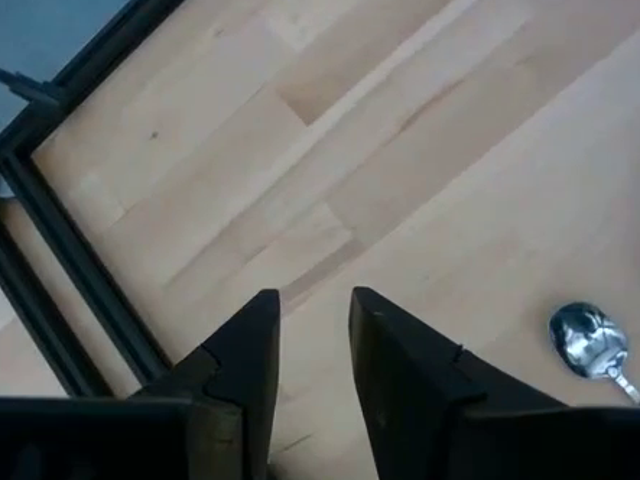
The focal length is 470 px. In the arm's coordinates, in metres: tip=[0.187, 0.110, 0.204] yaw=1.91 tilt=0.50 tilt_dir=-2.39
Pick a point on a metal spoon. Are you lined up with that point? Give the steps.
Metal spoon: pixel (587, 336)
Spot straight below the gripper: (355, 292)
Gap right in the picture: about 0.137 m
Gap up in the picture: about -0.026 m
Picture right, in the arm's axes = (cos(yaw), sin(yaw)) = (cos(1.91), sin(1.91)) = (-0.333, 0.943)
Picture up, in the arm's axes = (-sin(yaw), cos(yaw)) = (-0.943, -0.333)
Move = gap right * picture right + gap up * picture up = 0.137 * (-0.333, 0.943) + (-0.026) * (-0.943, -0.333) = (-0.021, 0.138) m
Goal = tip + move = (0.187, 0.110) + (-0.021, 0.138) = (0.166, 0.248) m
Length of the move = sqrt((-0.021)^2 + 0.138^2) = 0.140 m
Lined up (within 0.02 m)? 0.140 >= 0.02, so no
